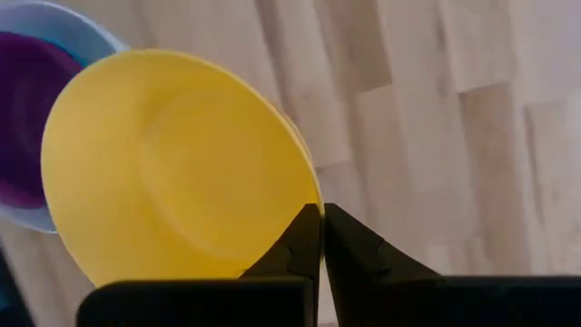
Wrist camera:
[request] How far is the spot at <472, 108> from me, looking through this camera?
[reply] 0.223 m.
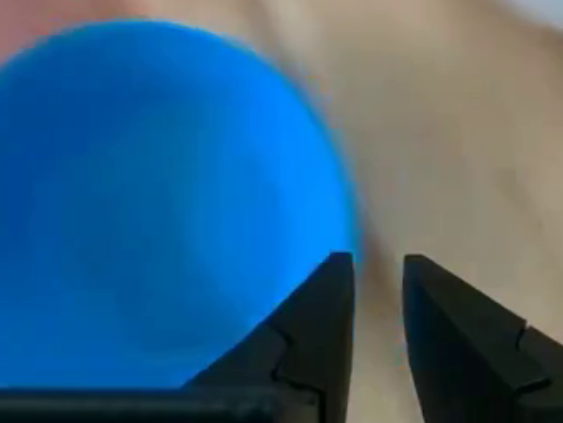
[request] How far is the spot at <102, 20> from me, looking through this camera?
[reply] 0.208 m.
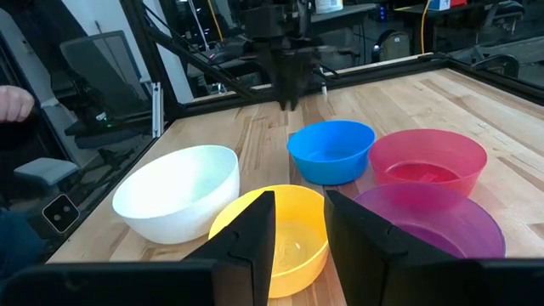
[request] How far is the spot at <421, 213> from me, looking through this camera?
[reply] 0.270 m.
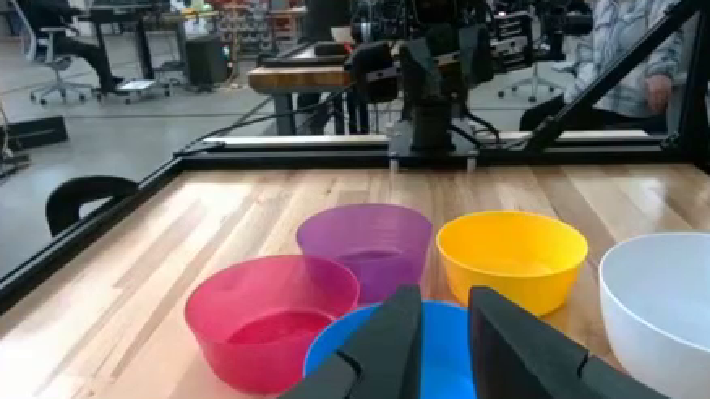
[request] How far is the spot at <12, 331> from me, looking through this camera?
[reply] 0.424 m.
